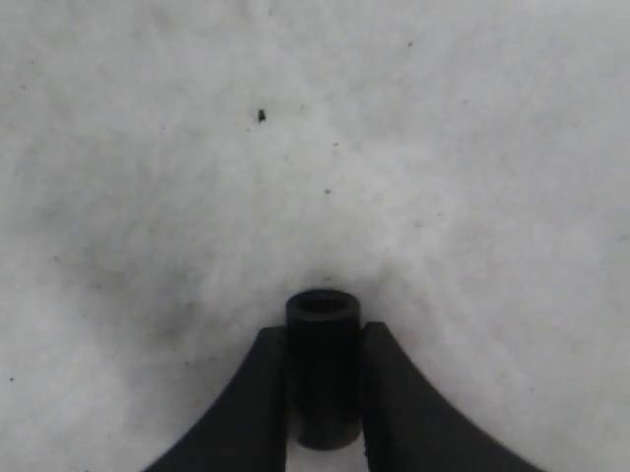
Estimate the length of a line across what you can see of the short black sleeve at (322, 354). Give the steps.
Actual size ≈ 3.7 cm
Edges: (322, 289), (322, 449)
Size in pixels = 449 - 289 = 160 px
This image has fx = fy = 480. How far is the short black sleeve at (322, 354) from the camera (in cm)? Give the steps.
Distance from the camera = focal length * actual size / size in pixels = 480 * 3.7 / 160 = 11.1 cm
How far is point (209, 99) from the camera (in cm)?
11.3
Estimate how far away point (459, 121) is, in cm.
12.0
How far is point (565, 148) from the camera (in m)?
0.125
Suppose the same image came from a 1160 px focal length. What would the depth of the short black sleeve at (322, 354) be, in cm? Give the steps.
Distance from the camera = focal length * actual size / size in pixels = 1160 * 3.7 / 160 = 26.8 cm
